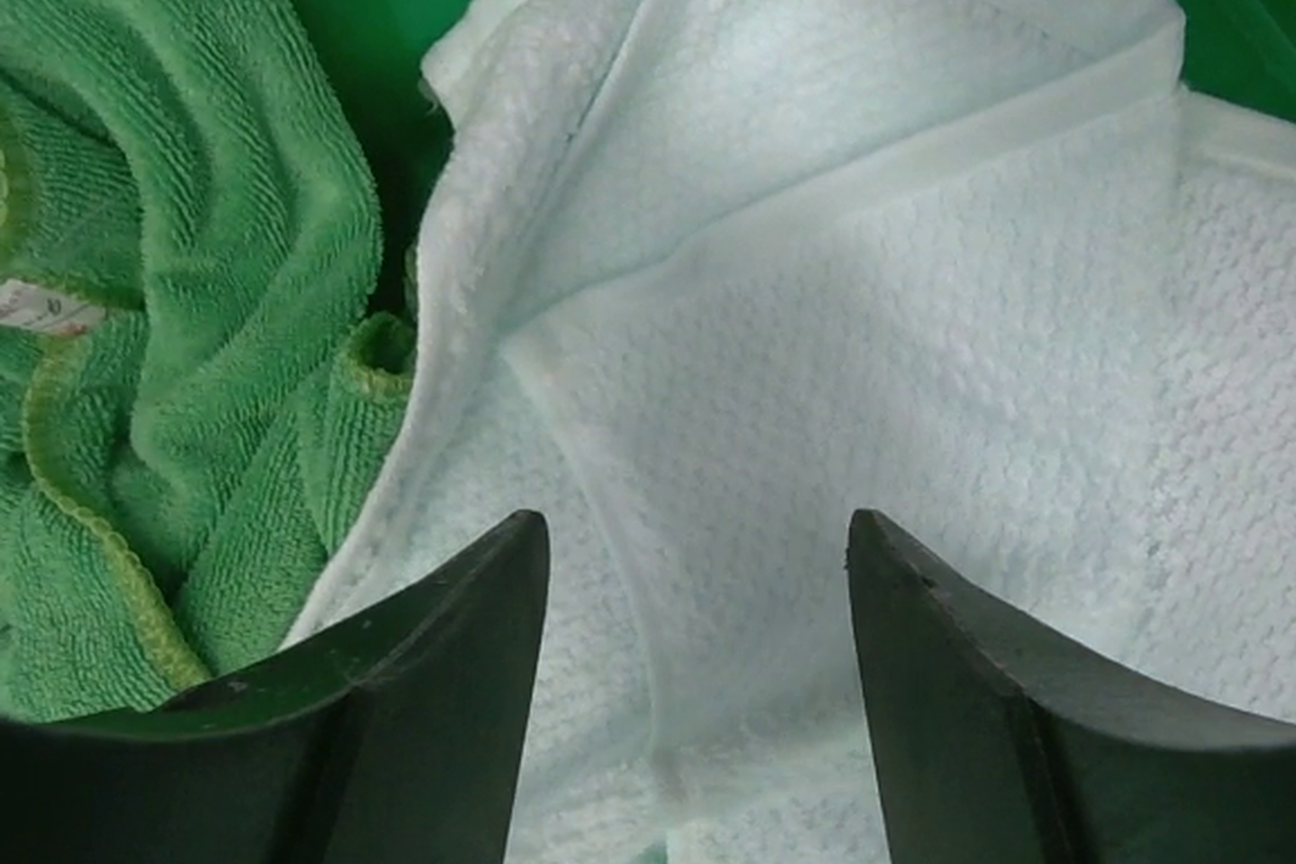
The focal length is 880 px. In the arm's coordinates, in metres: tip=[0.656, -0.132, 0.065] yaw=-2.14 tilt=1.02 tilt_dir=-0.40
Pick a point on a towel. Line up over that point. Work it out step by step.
Towel: pixel (203, 402)
Where the gripper would land: (730, 527)
Error right in the image ≈ -0.089 m
Error up in the image ≈ 0.022 m
Image right, in the arm's axes = (cos(yaw), sin(yaw)) = (cos(-2.14), sin(-2.14)) = (-0.539, -0.842)
Image up, in the arm's axes = (-sin(yaw), cos(yaw)) = (0.842, -0.539)
Move = error right × image right + error up × image up = -0.089 × (-0.539, -0.842) + 0.022 × (0.842, -0.539) = (0.066, 0.063) m
New position = tip + move = (0.656, -0.132) + (0.066, 0.063) = (0.722, -0.069) m
Distance to move = √(0.066² + 0.063²) = 0.091 m
Lined up before the move (within 0.02 m)? 0.091 ≥ 0.02, so no
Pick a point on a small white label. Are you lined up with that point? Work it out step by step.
Small white label: pixel (37, 310)
Where the gripper would land: (730, 527)
Error right in the image ≈ -0.116 m
Error up in the image ≈ 0.038 m
Image right, in the arm's axes = (cos(yaw), sin(yaw)) = (cos(-2.14), sin(-2.14)) = (-0.539, -0.842)
Image up, in the arm's axes = (-sin(yaw), cos(yaw)) = (0.842, -0.539)
Move = error right × image right + error up × image up = -0.116 × (-0.539, -0.842) + 0.038 × (0.842, -0.539) = (0.095, 0.077) m
New position = tip + move = (0.656, -0.132) + (0.095, 0.077) = (0.751, -0.055) m
Distance to move = √(0.095² + 0.077²) = 0.122 m
Lined up (within 0.02 m)? 0.122 ≥ 0.02, so no
